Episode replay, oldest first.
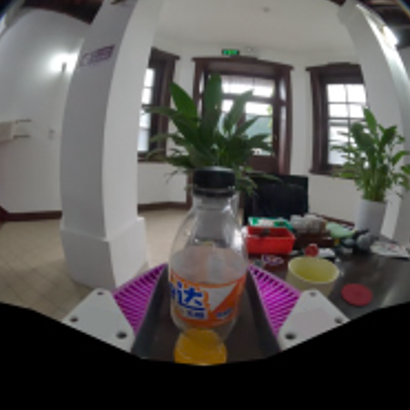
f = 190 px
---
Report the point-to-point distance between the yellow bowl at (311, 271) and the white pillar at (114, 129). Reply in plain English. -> I get 124 cm.
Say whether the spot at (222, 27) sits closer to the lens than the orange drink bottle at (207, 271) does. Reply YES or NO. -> NO
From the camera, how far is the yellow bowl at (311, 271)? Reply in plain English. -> It's about 29 cm away.
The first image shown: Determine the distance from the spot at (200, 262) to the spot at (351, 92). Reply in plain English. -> ~414 cm
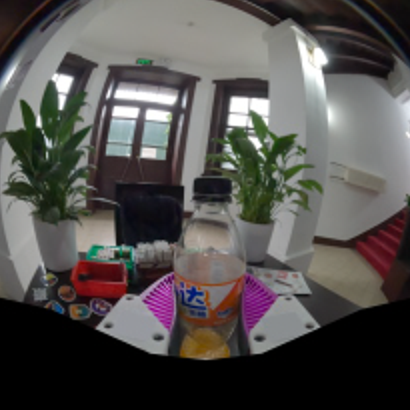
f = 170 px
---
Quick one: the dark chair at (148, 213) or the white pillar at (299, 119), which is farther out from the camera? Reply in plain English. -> Looks like the white pillar.
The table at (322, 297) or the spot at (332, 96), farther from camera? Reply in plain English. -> The more distant is the spot at (332, 96).
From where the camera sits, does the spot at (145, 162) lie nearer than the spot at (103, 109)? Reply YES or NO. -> NO
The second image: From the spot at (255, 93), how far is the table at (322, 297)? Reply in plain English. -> roughly 392 cm
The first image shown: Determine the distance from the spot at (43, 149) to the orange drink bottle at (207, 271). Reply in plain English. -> Around 317 cm, point to point.
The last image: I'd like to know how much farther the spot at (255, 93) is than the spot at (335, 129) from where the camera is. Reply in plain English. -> by 80 cm
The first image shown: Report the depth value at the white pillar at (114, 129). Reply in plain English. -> It's about 107 cm away.
